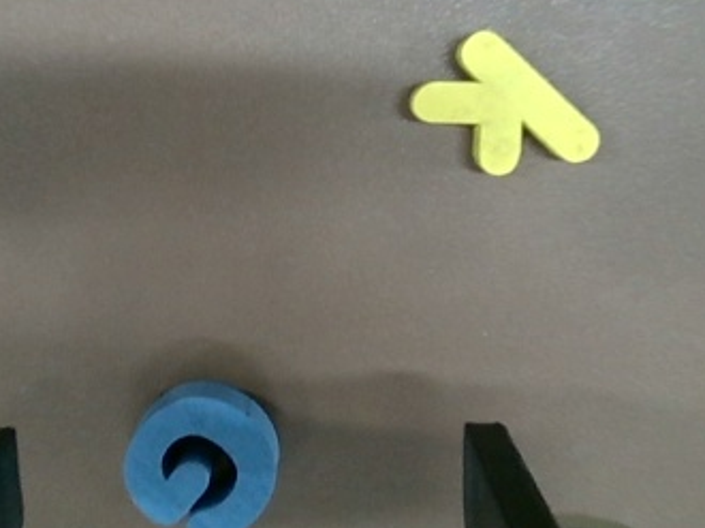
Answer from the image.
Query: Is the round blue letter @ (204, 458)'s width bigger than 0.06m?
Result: No
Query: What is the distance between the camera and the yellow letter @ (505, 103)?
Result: 0.161m
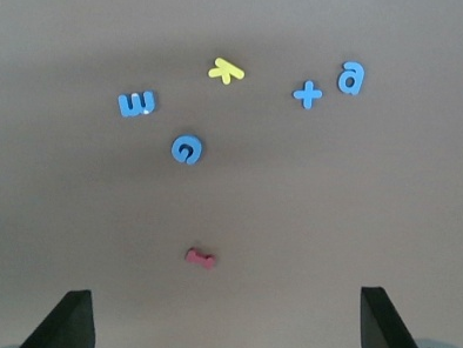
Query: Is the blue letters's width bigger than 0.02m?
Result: Yes
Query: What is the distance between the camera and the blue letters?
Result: 0.501m
